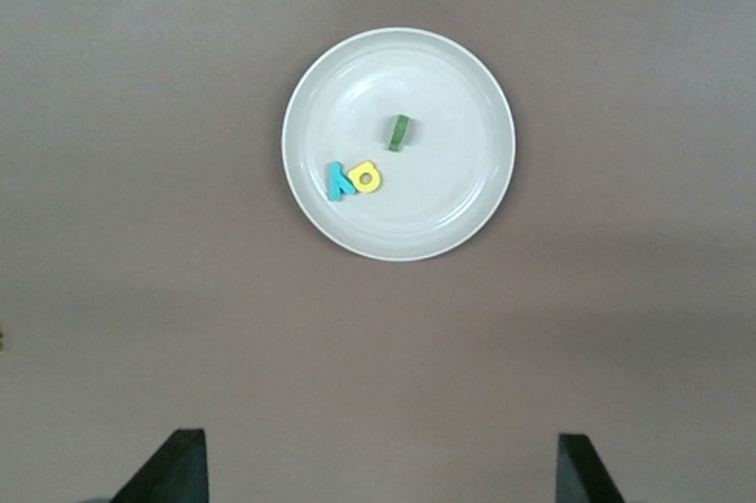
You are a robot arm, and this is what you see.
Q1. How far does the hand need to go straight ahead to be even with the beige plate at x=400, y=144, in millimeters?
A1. 374 millimeters

